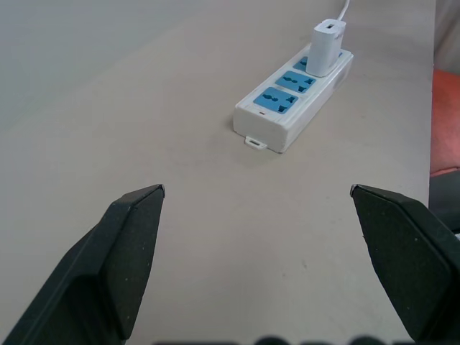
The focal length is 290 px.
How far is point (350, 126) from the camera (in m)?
0.292
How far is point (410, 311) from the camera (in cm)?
7.0
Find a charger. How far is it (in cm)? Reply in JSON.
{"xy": [328, 34], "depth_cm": 26.3}
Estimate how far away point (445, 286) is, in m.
0.060
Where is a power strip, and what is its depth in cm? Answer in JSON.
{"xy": [272, 115], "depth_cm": 24.9}
